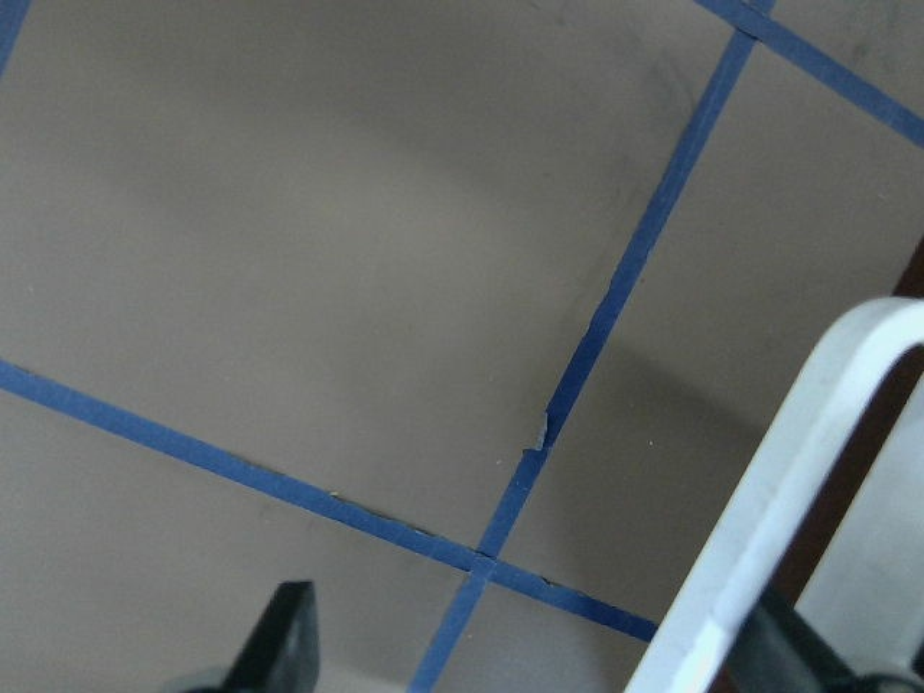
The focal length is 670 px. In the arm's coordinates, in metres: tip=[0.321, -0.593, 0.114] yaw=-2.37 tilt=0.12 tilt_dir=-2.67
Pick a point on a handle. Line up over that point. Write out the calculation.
Handle: at (781, 491)
Where the gripper would land: (462, 455)
Offset right in the image ≈ 0.054 m
Offset up in the image ≈ 0.030 m (measured in the arm's xy plane; from this camera angle, the point appears below the landing spot)
Image right, in the arm's axes = (cos(yaw), sin(yaw)) = (cos(-2.37), sin(-2.37)) = (-0.717, -0.697)
Image up, in the arm's axes = (-sin(yaw), cos(yaw)) = (0.697, -0.717)
Move = offset right * image right + offset up * image up = 0.054 * (-0.717, -0.697) + 0.030 * (0.697, -0.717) = (-0.018, -0.059) m
Target = tip + move = (0.321, -0.593) + (-0.018, -0.059) = (0.303, -0.652) m
Distance to move = sqrt((-0.018)^2 + (-0.059)^2) = 0.062 m
Lined up already (within 0.02 m)? 0.062 >= 0.02, so no
